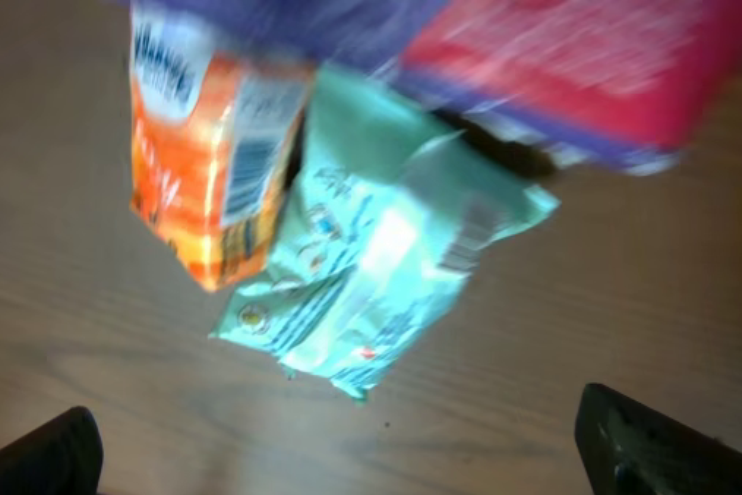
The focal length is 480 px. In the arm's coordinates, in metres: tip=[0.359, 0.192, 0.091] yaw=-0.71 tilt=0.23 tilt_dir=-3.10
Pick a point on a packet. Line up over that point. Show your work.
Packet: at (401, 204)
Spot straight below the gripper: (360, 256)
Gap right in the picture ≈ 0.011 m
Gap up in the picture ≈ 0.020 m
Picture right, in the arm's axes = (cos(yaw), sin(yaw)) = (cos(-0.71), sin(-0.71)) = (0.758, -0.652)
Picture up, in the arm's axes = (-sin(yaw), cos(yaw)) = (0.652, 0.758)
Move = gap right × picture right + gap up × picture up = 0.011 × (0.758, -0.652) + 0.020 × (0.652, 0.758) = (0.021, 0.008) m
New position = tip + move = (0.359, 0.192) + (0.021, 0.008) = (0.380, 0.200) m
Distance to move = √(0.021² + 0.008²) = 0.022 m
Lined up already (within 0.02 m)? 0.022 ≥ 0.02, so no
